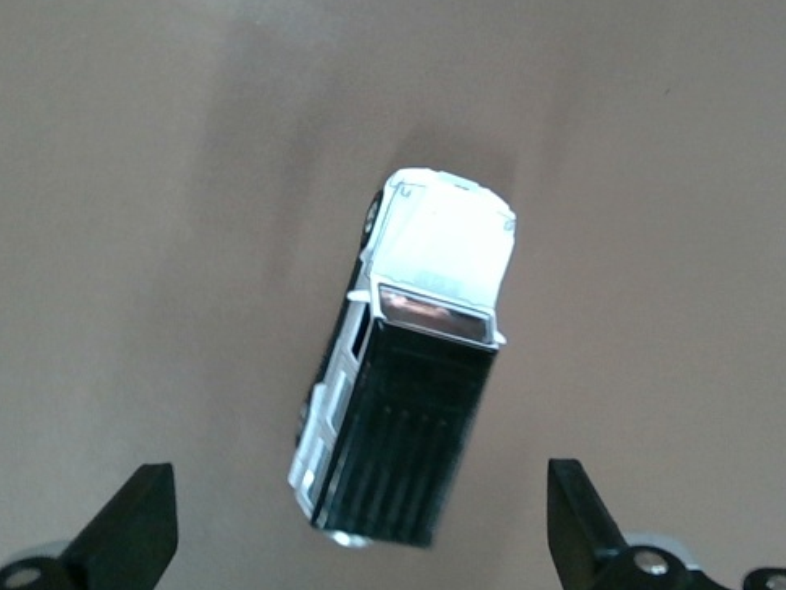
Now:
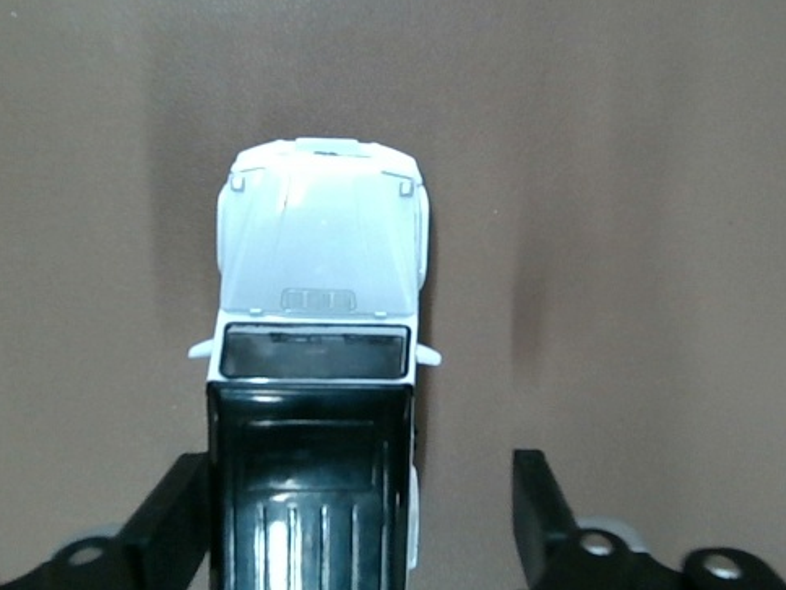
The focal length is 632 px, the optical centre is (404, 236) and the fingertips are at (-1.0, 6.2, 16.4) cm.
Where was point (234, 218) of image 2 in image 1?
[400, 213]
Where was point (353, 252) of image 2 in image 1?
[467, 258]
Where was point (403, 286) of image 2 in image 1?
[493, 288]
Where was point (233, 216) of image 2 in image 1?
[399, 212]
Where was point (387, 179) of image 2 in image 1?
[499, 217]
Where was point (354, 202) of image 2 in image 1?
[475, 225]
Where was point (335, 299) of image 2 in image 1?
[449, 285]
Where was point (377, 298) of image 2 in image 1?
[475, 291]
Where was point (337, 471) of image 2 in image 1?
[440, 394]
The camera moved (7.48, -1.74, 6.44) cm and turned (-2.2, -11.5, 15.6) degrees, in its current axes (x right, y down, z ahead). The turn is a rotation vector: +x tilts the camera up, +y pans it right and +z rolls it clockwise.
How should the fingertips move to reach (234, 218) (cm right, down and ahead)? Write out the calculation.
In image 1: (400, 213)
Lens distortion: small
With the camera's turn undone = (400, 213) rotated by (2.2, 11.5, -15.6) degrees = (517, 173)
Parallax in x = 517 - 234 = 283 px
Pixels from centre = 517 - 404 = 113 px
Depth = (focal length * move right - pixels from centre * move ahead) / parallax = (632 * 7.48 - 113 * 6.44) / 283 = (4727.36 - 727.72) / 283 = 3999.64 / 283 = 14.1 cm
Right of the camera = (x - centre x) * depth / focal length = (234 - 404) * 14.1 / 632 = -3.8 cm
Down from the camera = (y - centre y) * depth / focal length = (218 - 236) * 14.1 / 632 = -0.4 cm
From the fingertips = (right, down, depth) - fingertips = (-3.8, -0.4, 14.1) - (-1.0, 6.2, 16.4) = (-2.8, -6.6, -2.3) cm
Between the fingers? no
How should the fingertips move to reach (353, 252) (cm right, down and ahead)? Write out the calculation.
In image 1: (467, 258)
Lens distortion: small
With the camera's turn undone = (467, 258) rotated by (2.2, 11.5, -15.6) degrees = (598, 198)
Parallax in x = 598 - 353 = 245 px
Pixels from centre = 598 - 404 = 194 px
Depth = (focal length * move right - pixels from centre * move ahead) / parallax = (632 * 7.48 - 194 * 6.44) / 245 = (4727.36 - 1249.36) / 245 = 3478 / 245 = 14.2 cm
Right of the camera = (x - centre x) * depth / focal length = (353 - 404) * 14.2 / 632 = -1.1 cm
Down from the camera = (y - centre y) * depth / focal length = (252 - 236) * 14.2 / 632 = 0.4 cm
From the fingertips = (right, down, depth) - fingertips = (-1.1, 0.4, 14.2) - (-1.0, 6.2, 16.4) = (-0.1, -5.8, -2.2) cm
Between the fingers? no
